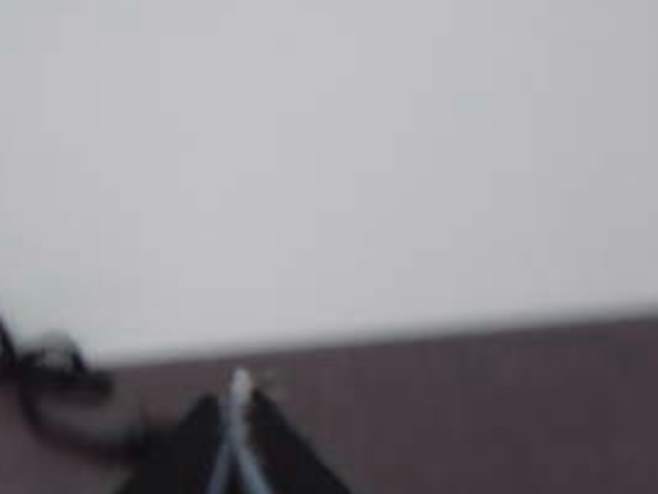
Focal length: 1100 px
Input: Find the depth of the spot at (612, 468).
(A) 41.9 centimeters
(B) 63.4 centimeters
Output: (B) 63.4 centimeters
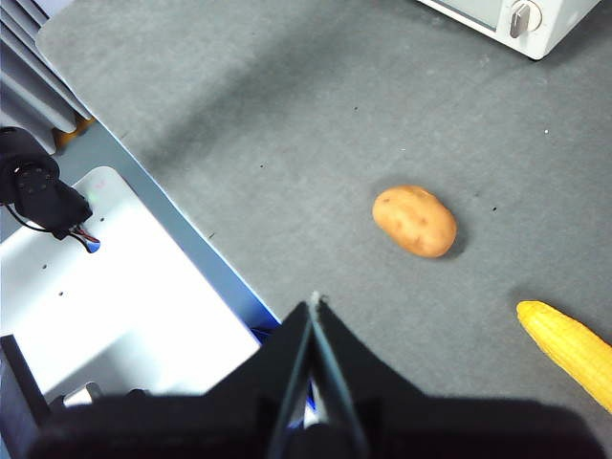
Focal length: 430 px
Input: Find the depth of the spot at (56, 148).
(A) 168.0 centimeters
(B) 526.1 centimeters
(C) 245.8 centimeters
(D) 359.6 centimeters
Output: (A) 168.0 centimeters
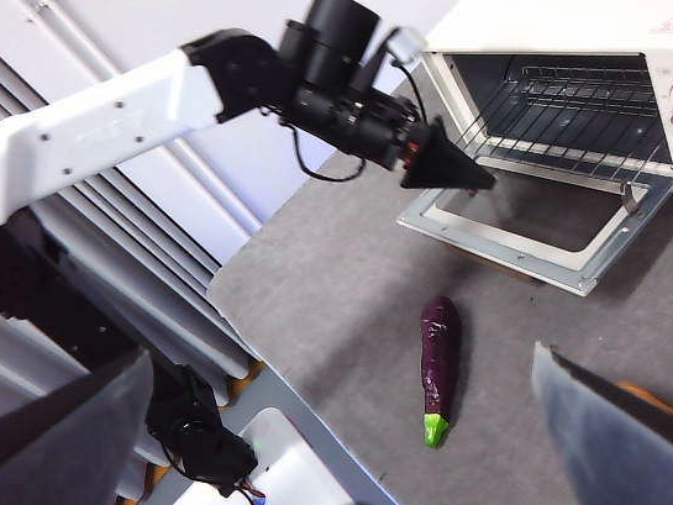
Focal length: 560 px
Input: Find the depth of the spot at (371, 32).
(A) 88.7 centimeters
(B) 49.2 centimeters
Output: (B) 49.2 centimeters
